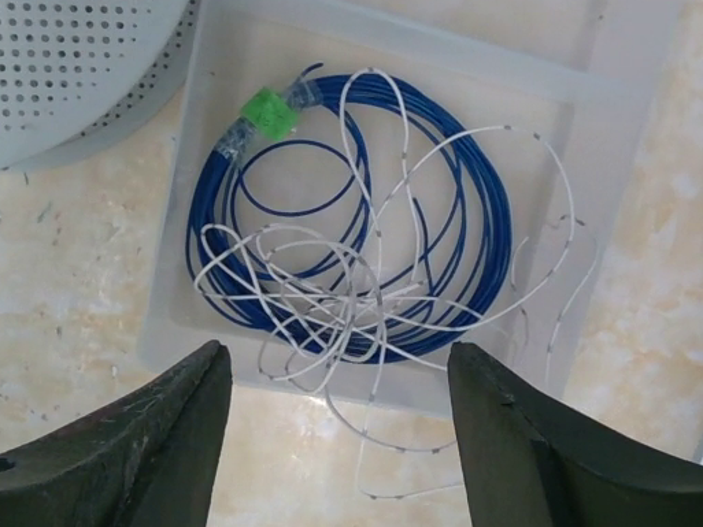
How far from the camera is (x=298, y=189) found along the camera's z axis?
0.266 meters

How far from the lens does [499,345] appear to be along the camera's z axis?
0.297m

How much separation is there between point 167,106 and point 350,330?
130 mm

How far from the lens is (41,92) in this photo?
189mm

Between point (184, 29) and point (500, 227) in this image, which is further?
point (500, 227)

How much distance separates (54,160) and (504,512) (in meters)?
0.237

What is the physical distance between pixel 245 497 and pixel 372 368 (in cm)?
9.1

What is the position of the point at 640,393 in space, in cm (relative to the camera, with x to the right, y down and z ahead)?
(15.7, 7.1, 31.7)

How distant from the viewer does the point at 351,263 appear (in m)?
0.276

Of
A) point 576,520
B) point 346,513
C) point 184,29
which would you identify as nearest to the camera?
point 576,520

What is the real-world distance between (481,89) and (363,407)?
16.3cm

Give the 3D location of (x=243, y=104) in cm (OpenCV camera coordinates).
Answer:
(-4.7, -6.9, 25.8)

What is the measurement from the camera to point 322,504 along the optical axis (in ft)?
0.995

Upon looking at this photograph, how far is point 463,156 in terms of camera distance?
27.1 centimetres

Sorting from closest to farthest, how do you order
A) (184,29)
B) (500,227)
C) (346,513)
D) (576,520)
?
(576,520), (184,29), (500,227), (346,513)

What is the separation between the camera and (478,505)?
11.6 centimetres

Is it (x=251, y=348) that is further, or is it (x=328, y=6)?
(x=251, y=348)

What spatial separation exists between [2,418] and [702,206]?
1.177ft

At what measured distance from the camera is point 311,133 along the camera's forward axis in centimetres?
26.2

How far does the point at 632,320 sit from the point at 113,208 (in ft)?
0.863

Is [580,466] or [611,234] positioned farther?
[611,234]

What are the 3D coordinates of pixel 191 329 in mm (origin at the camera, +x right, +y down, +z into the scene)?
(-75, 31, 278)

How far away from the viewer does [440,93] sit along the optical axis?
268mm
